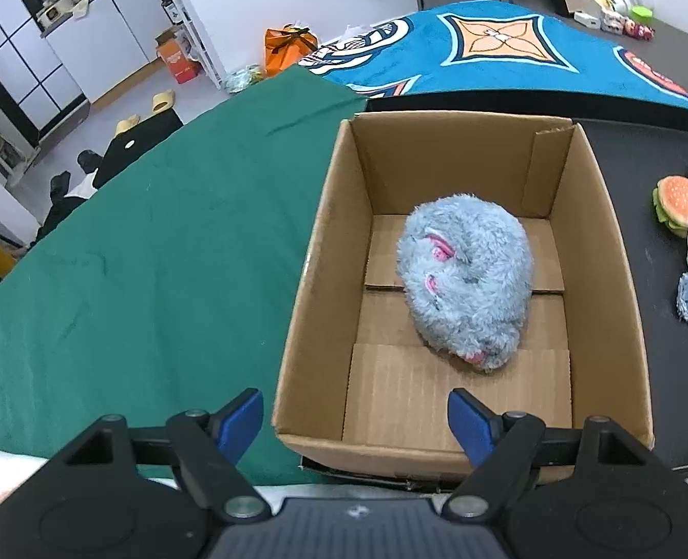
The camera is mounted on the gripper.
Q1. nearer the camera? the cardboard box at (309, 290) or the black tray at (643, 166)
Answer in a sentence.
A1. Of the two, the cardboard box at (309, 290) and the black tray at (643, 166), the one nearest the camera is the cardboard box.

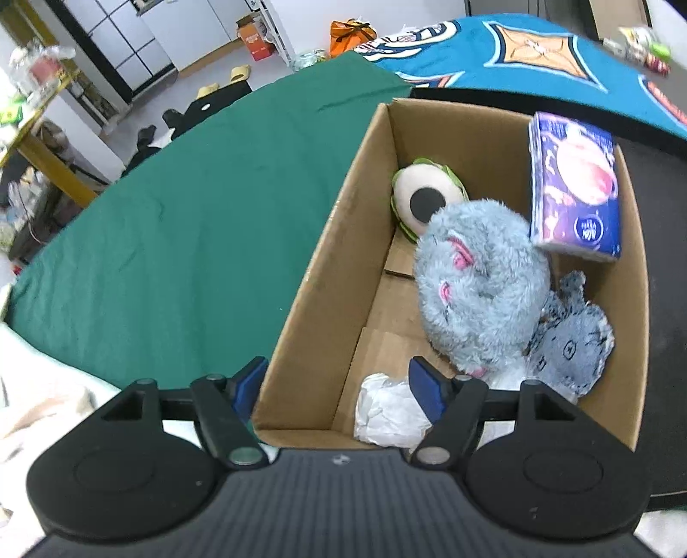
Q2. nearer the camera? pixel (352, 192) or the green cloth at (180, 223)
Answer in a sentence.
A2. Of the two, pixel (352, 192) and the green cloth at (180, 223), the one nearest the camera is pixel (352, 192).

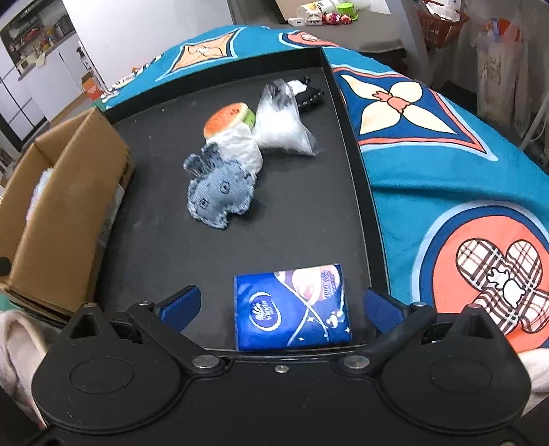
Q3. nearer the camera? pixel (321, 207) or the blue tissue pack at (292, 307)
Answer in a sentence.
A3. Of the two, pixel (321, 207) and the blue tissue pack at (292, 307), the one nearest the camera is the blue tissue pack at (292, 307).

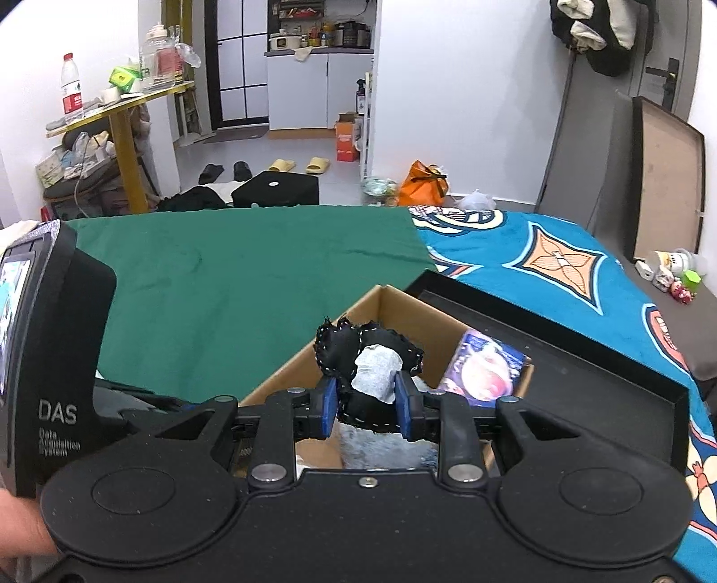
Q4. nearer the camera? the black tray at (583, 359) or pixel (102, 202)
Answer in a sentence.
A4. Of the two, the black tray at (583, 359) and pixel (102, 202), the one nearest the camera is the black tray at (583, 359).

